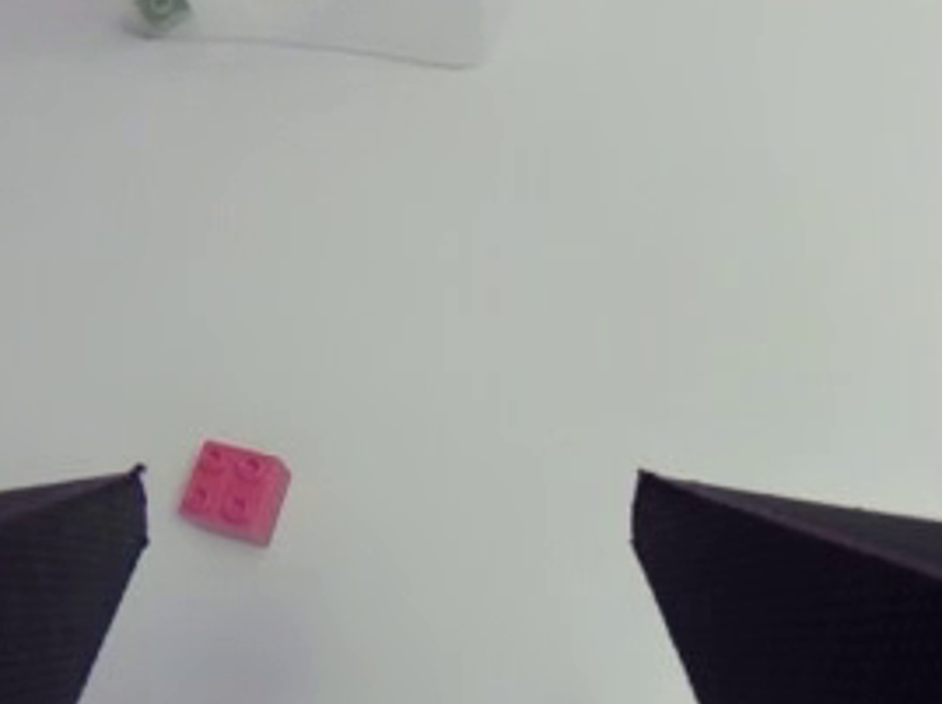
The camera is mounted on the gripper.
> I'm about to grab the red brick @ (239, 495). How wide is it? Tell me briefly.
Close to 3.7cm.
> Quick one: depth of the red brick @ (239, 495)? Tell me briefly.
Roughly 27.9cm from the viewpoint.
